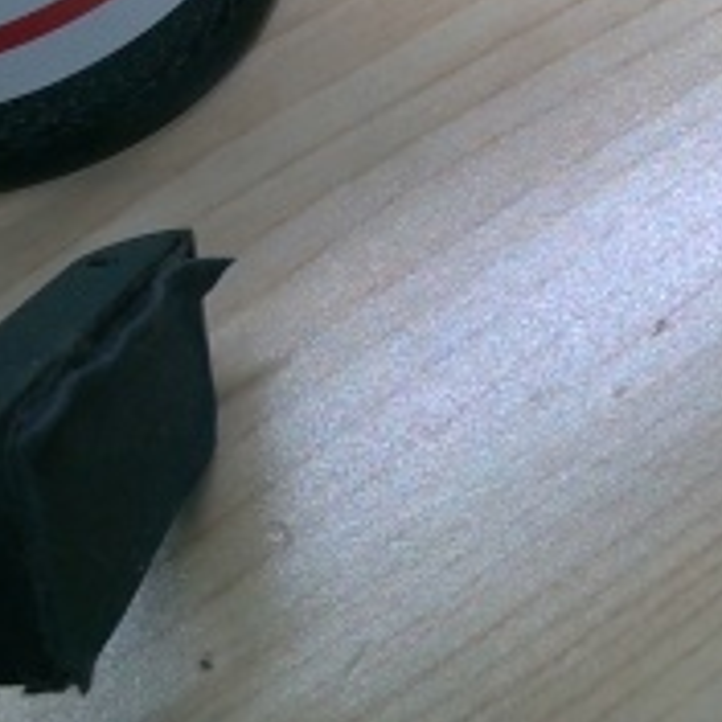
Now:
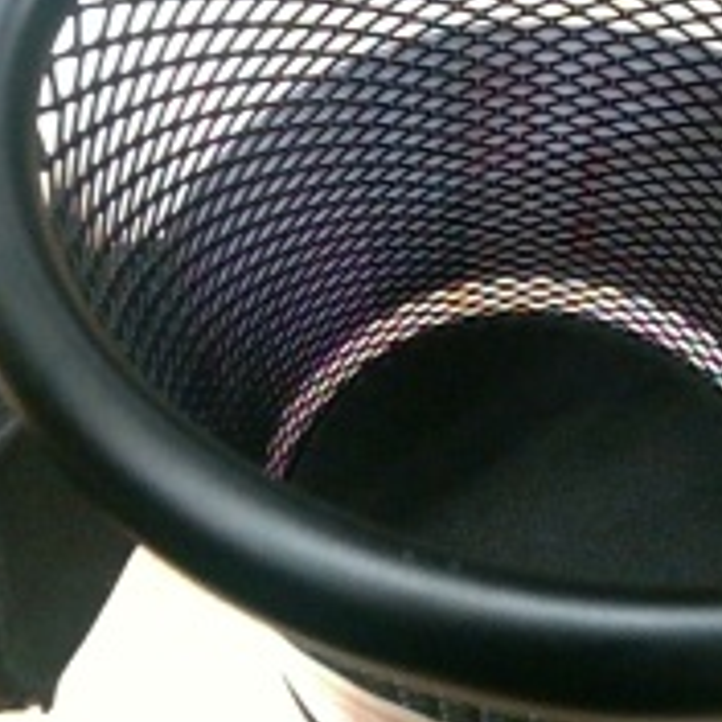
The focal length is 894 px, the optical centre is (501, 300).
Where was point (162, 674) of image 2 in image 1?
out of view
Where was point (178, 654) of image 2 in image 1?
out of view
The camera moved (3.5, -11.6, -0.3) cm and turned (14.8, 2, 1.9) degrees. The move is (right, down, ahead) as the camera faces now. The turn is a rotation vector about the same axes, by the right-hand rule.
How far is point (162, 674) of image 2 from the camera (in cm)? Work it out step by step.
In image 1: out of view, so can't triangulate
Depth ≈ 16.9 cm
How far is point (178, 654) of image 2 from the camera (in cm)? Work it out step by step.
In image 1: out of view, so can't triangulate
Depth ≈ 17.1 cm
